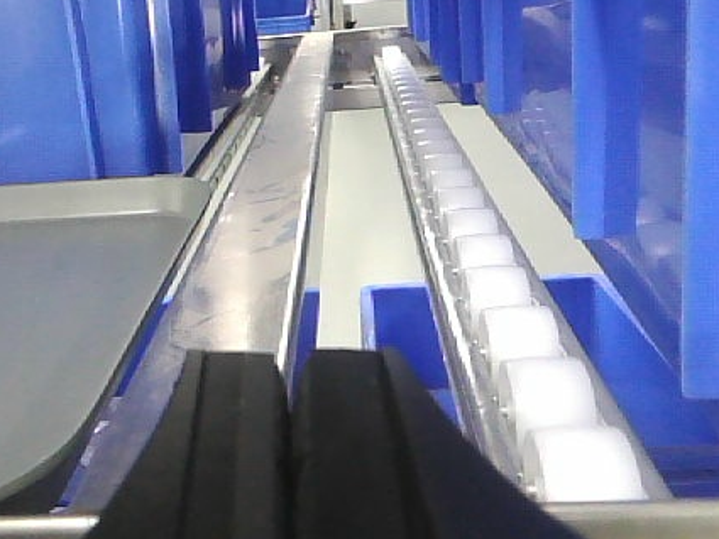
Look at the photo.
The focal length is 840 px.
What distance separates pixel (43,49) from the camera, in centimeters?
37.6 cm

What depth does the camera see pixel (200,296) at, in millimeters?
274 mm

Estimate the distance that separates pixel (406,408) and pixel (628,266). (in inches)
9.0 in

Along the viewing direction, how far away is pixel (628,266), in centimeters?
30.1 cm

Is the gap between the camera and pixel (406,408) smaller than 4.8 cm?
nope

